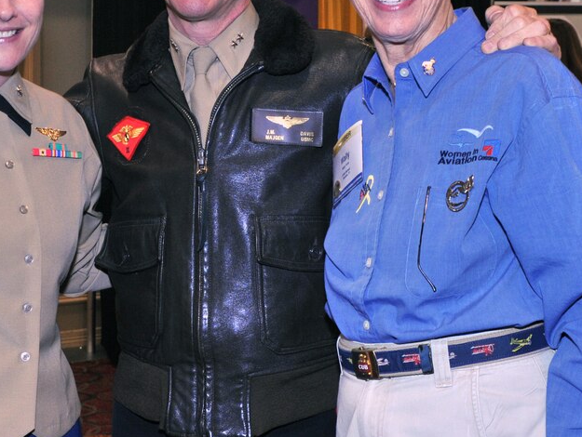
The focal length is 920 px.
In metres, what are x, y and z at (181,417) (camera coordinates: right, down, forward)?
(-0.21, 0.38, 1.76)

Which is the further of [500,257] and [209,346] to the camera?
[209,346]

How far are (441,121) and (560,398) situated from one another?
439mm

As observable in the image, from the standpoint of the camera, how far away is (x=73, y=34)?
674cm

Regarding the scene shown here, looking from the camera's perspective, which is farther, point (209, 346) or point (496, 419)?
point (209, 346)

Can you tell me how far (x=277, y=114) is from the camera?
182 cm

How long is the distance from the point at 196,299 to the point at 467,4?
22.6 feet

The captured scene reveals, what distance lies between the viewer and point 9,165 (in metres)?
1.63

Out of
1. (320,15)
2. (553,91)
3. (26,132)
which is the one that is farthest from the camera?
(320,15)

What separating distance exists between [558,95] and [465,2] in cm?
716

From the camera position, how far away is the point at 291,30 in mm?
1888

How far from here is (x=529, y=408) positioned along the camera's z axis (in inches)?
52.3

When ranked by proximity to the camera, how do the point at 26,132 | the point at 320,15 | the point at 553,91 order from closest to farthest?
1. the point at 553,91
2. the point at 26,132
3. the point at 320,15

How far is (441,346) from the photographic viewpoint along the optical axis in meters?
1.35

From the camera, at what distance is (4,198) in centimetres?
160

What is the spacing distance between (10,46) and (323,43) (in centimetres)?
65

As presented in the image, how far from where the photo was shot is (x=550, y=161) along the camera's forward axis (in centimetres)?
128

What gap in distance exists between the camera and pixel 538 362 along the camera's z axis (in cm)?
136

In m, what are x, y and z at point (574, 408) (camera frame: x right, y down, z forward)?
(0.38, 0.26, 1.27)

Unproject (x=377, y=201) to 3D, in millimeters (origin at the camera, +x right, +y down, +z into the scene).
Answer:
(138, -28, 1471)

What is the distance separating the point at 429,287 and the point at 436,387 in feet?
0.47

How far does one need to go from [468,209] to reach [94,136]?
948 mm
